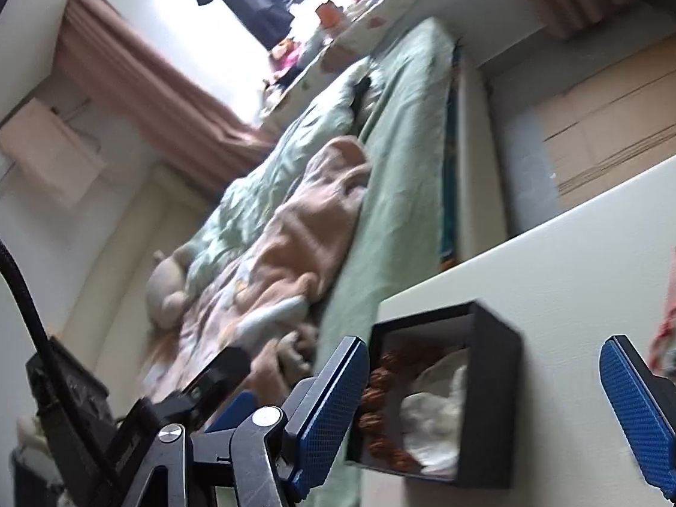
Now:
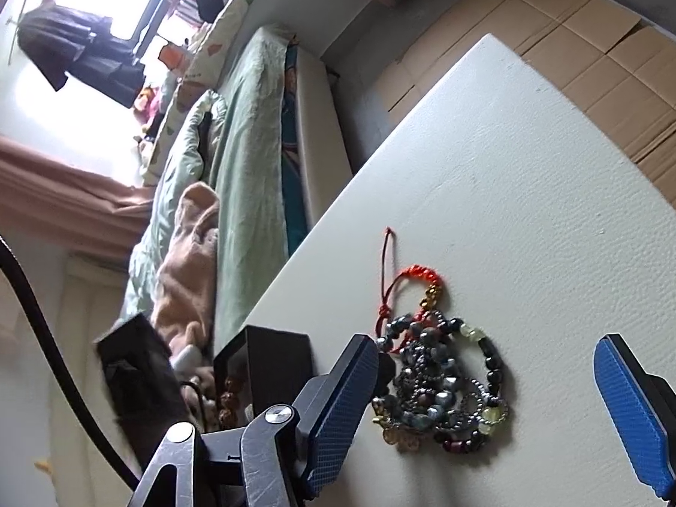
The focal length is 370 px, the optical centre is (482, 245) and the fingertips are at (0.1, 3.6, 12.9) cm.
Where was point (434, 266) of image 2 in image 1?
out of view
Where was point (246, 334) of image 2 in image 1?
[474, 309]
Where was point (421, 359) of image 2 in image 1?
out of view
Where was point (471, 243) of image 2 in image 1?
out of view
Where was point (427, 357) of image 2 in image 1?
out of view
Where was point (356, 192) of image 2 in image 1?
[628, 201]
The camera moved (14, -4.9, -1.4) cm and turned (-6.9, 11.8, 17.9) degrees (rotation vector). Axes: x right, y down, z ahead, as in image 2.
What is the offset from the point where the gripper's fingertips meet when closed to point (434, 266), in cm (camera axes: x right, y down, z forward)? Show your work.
In image 1: out of view, so can't triangulate
Depth by eye ≈ 22.0 cm
Right of the camera = (x - centre x) * depth / focal length = (434 - 482) * 22.0 / 370 = -2.9 cm
Down from the camera = (y - centre y) * depth / focal length = (266 - 245) * 22.0 / 370 = 1.2 cm
From the fingertips = (right, down, depth) - fingertips = (-2.9, 1.2, 22.0) - (0.1, 3.6, 12.9) = (-3.0, -2.4, 9.1) cm
If I closed now, would that point be between the fingertips? no
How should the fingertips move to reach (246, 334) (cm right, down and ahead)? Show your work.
In image 1: (474, 309)
Lens distortion: too large to triangulate
Depth by eye ≈ 23.7 cm
Right of the camera ≈ -18.2 cm
Down from the camera ≈ 6.9 cm
From the fingertips = (right, down, depth) - fingertips = (-18.2, 6.9, 23.7) - (0.1, 3.6, 12.9) = (-18.3, 3.3, 10.8) cm
If I closed now, would that point be between the fingertips? no
